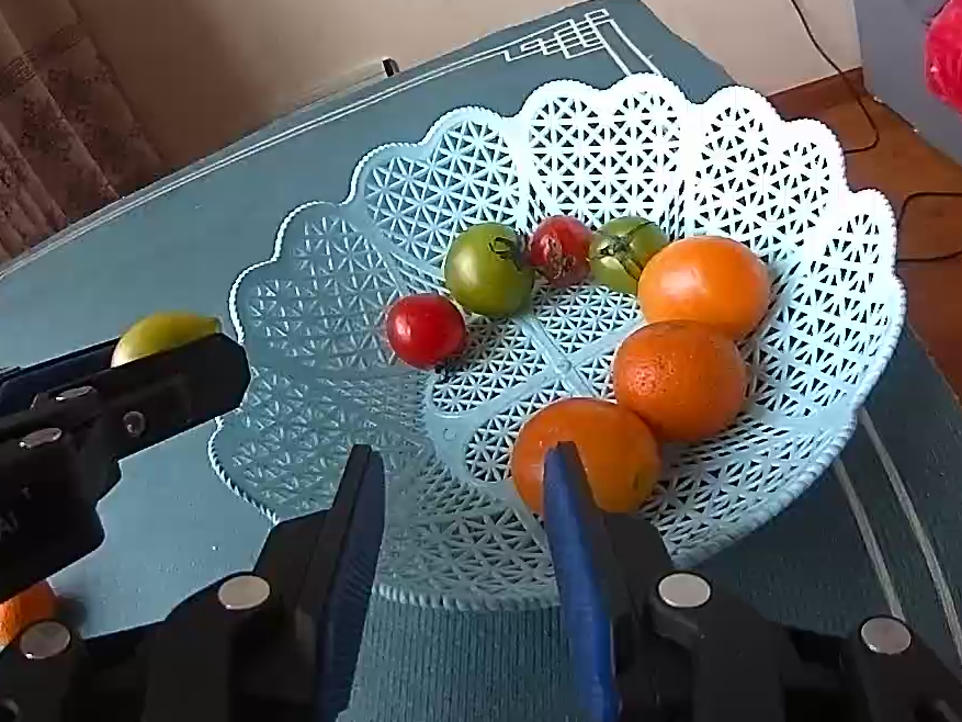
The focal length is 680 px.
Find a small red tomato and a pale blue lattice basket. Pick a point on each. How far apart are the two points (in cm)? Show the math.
Small red tomato: pixel (423, 327), depth ≈ 23.7 cm
Pale blue lattice basket: pixel (722, 164), depth ≈ 23.4 cm
Difference across the image ≈ 12.5 cm
Depth difference = 23.7 - 23.4 = 0.3 cm
Distance = √(difference across the image² + depth difference²) = √(12.5² + 0.3²) = 12.5 cm
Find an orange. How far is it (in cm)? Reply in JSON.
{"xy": [716, 283], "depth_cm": 19.2}
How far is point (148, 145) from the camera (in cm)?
138.9
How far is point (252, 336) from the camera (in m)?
0.225
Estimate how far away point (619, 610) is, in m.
0.074
